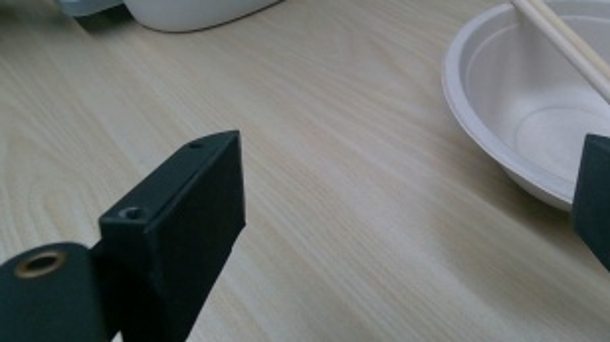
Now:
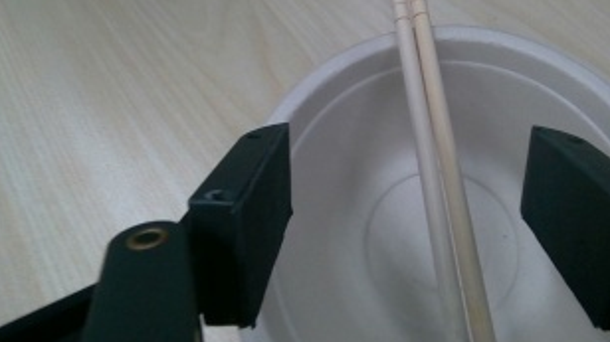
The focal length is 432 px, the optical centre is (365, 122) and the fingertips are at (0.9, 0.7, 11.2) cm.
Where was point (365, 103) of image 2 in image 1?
[497, 51]
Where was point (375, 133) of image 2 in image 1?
[504, 78]
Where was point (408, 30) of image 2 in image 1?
out of view
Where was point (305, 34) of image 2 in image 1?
[415, 47]
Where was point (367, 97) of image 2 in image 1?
[497, 47]
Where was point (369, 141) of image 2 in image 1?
[501, 84]
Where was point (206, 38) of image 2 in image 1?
[342, 58]
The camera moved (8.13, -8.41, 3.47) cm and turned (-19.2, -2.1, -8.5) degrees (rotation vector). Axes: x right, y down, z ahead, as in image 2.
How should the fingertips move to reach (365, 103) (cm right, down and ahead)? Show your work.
In image 1: (497, 51)
Lens distortion: small
With the camera's turn undone = (497, 51) rotated by (19.2, 2.1, 8.5) degrees = (553, -89)
Shift in y = -89 - 103 = -192 px
Pixels from centre = -89 - 122 = -211 px
Depth = (focal length * move down - pixels from centre * move ahead) / shift = (432 * (-8.41) - (-211) * 3.47) / (-192) = (-3633.12 - (-732.17)) / (-192) = -2900.95 / (-192) = 15.1 cm
Right of the camera = (x - centre x) * depth / focal length = (365 - 365) * 15.1 / 432 = 0.0 cm
Down from the camera = (y - centre y) * depth / focal length = (103 - 122) * 15.1 / 432 = -0.7 cm
Offset = (right, down, depth) - fingertips = (0.0, -0.7, 15.1) - (0.9, 0.7, 11.2) = (-0.9, -1.4, 3.9) cm
Between the fingers? no
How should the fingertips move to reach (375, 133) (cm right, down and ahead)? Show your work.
In image 1: (504, 78)
Lens distortion: small
With the camera's turn undone = (504, 78) rotated by (19.2, 2.1, 8.5) degrees = (552, -55)
Shift in y = -55 - 133 = -188 px
Pixels from centre = -55 - 122 = -177 px
Depth = (focal length * move down - pixels from centre * move ahead) / shift = (432 * (-8.41) - (-177) * 3.47) / (-188) = (-3633.12 - (-614.19)) / (-188) = -3018.93 / (-188) = 16.1 cm
Right of the camera = (x - centre x) * depth / focal length = (375 - 365) * 16.1 / 432 = 0.4 cm
Down from the camera = (y - centre y) * depth / focal length = (133 - 122) * 16.1 / 432 = 0.4 cm
Offset = (right, down, depth) - fingertips = (0.4, 0.4, 16.1) - (0.9, 0.7, 11.2) = (-0.5, -0.3, 4.9) cm
Between the fingers? no
